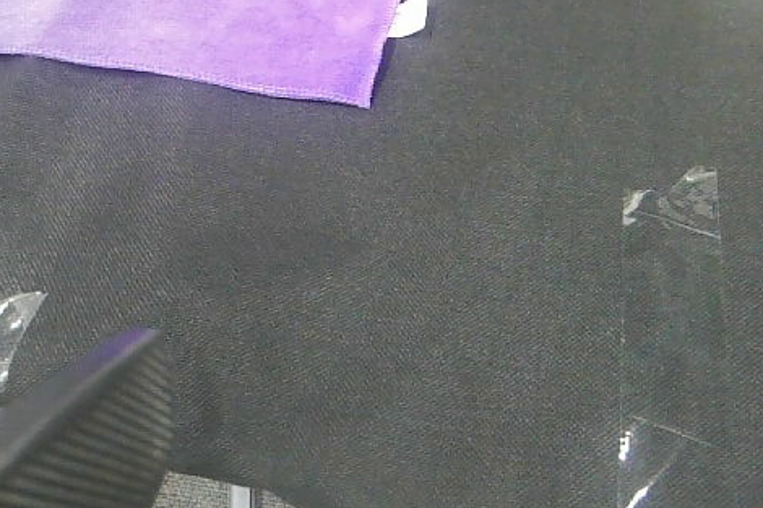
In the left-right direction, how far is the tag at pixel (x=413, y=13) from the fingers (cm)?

Centering the tool tip on the tag at pixel (x=413, y=13) calls for a sideways translation of 2.9 centimeters to the left.

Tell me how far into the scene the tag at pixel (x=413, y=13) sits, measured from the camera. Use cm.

The camera sees the tag at pixel (x=413, y=13) at a depth of 47.3 centimeters.

